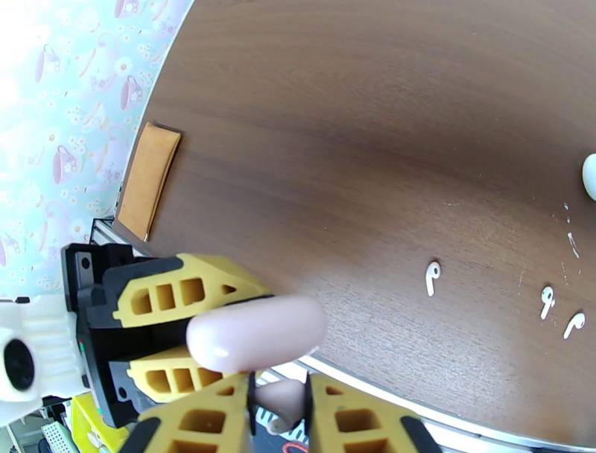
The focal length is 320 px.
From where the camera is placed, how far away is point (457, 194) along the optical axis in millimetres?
269

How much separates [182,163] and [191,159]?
18mm

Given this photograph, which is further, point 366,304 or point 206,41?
point 206,41

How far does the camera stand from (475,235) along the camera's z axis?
260 mm

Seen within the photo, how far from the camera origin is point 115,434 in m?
0.432

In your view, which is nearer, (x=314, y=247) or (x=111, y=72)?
(x=314, y=247)

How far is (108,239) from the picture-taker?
1.674ft

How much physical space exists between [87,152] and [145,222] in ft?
0.664

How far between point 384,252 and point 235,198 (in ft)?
0.620

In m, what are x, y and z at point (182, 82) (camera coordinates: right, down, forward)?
(-0.164, -0.234, 0.443)

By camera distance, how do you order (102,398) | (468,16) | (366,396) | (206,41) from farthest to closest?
(206,41)
(468,16)
(102,398)
(366,396)

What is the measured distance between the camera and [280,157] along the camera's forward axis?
0.357m

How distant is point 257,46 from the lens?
382 millimetres

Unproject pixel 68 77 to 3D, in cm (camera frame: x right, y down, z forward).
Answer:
(-37.2, -26.0, 38.2)

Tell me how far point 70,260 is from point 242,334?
0.106 metres

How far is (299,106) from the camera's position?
349mm

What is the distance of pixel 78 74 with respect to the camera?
397 millimetres

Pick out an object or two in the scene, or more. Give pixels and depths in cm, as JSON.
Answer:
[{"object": "table", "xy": [335, 112], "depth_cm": 32.9}]
